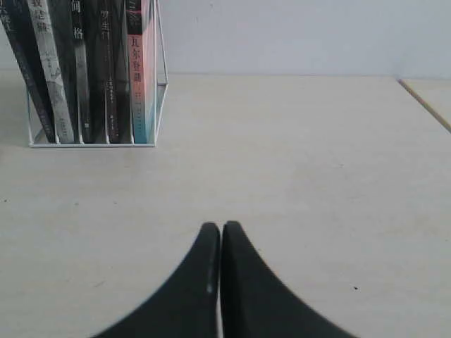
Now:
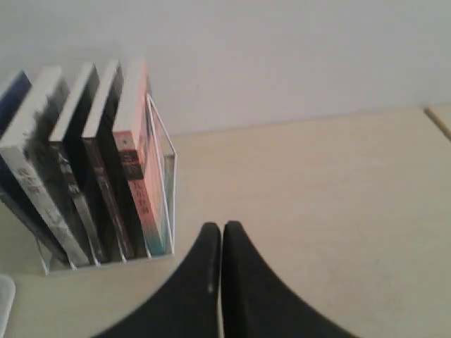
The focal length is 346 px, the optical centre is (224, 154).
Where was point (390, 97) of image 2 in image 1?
[367, 64]
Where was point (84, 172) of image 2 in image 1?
[89, 24]
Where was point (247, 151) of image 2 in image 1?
[235, 90]
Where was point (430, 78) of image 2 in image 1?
[404, 49]
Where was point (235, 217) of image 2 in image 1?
[218, 127]
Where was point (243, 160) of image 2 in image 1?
[230, 96]
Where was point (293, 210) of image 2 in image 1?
[272, 127]
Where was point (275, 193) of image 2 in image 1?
[257, 117]
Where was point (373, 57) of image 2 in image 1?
[355, 18]
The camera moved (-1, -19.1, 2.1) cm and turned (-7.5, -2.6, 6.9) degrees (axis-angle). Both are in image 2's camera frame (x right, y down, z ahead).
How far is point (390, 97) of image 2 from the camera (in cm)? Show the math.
Same point in image 1: (367, 64)
Lens distortion: small
Corrected for the turn = (367, 64) rotated by (7.5, 2.6, -6.9) degrees = (378, -8)
Disparity in y = -8 - 97 = -105 px
Pixels from centre = -8 - 154 = -162 px
Depth = (focal length × move down - pixels from centre × move ahead) / disparity = (346 × (-19.1) - (-162) × 2.1) / (-105) = (-6608.6 - (-340.2)) / (-105) = -6268.4 / (-105) = 59.7 cm
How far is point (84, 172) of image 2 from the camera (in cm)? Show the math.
Same point in image 1: (89, 24)
Lens distortion: small
Corrected for the turn = (89, 24) rotated by (7.5, 2.6, -6.9) degrees = (82, -10)
Disparity in y = -10 - 172 = -182 px
Pixels from centre = -10 - 154 = -164 px
Depth = (focal length × move down - pixels from centre × move ahead) / disparity = (346 × (-19.1) - (-164) × 2.1) / (-182) = (-6608.6 - (-344.4)) / (-182) = -6264.2 / (-182) = 34.4 cm
